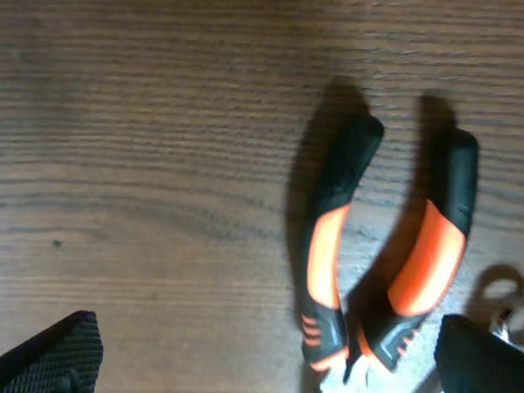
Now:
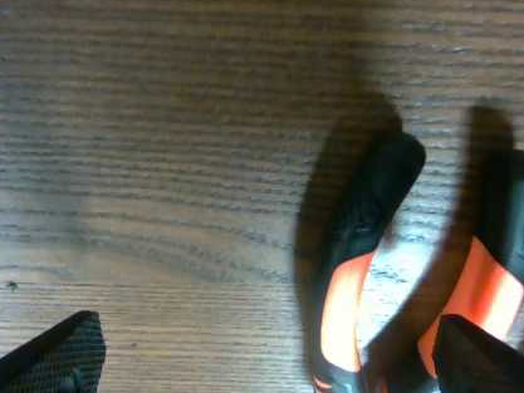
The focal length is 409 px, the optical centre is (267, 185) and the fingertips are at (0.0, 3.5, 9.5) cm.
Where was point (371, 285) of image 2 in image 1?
[348, 243]
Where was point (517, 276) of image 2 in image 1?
[458, 227]
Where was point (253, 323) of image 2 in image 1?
[253, 276]
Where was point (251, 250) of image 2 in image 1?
[252, 213]
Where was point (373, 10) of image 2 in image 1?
[343, 23]
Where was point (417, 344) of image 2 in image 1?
[387, 292]
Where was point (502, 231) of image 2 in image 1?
[445, 192]
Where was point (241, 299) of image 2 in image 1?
[243, 255]
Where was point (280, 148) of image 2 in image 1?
[275, 129]
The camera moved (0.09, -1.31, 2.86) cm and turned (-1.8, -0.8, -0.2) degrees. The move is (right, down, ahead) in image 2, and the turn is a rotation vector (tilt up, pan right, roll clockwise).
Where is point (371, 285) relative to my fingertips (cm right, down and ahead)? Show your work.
In image 1: (348, 243)
Lens distortion: small
With the camera's turn undone = (348, 243) rotated by (1.8, 0.8, 0.2) degrees = (353, 230)
Shift in y = 230 - 285 = -55 px
Pixels from centre = 230 - 185 = 45 px
Depth = (focal length * move down - pixels from centre * move ahead) / shift = (409 * (-1.31) - 45 * 2.86) / (-55) = (-535.79 - 128.7) / (-55) = -664.49 / (-55) = 12.1 cm
Right of the camera = (x - centre x) * depth / focal length = (371 - 267) * 12.1 / 409 = 3.1 cm
Down from the camera = (y - centre y) * depth / focal length = (285 - 185) * 12.1 / 409 = 3.0 cm
From the fingertips = (right, down, depth) - fingertips = (3.1, 3.0, 12.1) - (0.0, 3.5, 9.5) = (3.1, -0.5, 2.6) cm
Would closing now pinch that exact spot? no
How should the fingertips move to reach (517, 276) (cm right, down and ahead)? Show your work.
In image 1: (458, 227)
Lens distortion: small
With the camera's turn undone = (458, 227) rotated by (1.8, 0.8, 0.2) degrees = (464, 215)
Shift in y = 215 - 276 = -61 px
Pixels from centre = 215 - 185 = 30 px
Depth = (focal length * move down - pixels from centre * move ahead) / shift = (409 * (-1.31) - 30 * 2.86) / (-61) = (-535.79 - 85.8) / (-61) = -621.59 / (-61) = 10.2 cm
Right of the camera = (x - centre x) * depth / focal length = (517 - 267) * 10.2 / 409 = 6.2 cm
Down from the camera = (y - centre y) * depth / focal length = (276 - 185) * 10.2 / 409 = 2.3 cm
From the fingertips = (right, down, depth) - fingertips = (6.2, 2.3, 10.2) - (0.0, 3.5, 9.5) = (6.2, -1.2, 0.7) cm
Would closing now pinch that exact spot? no
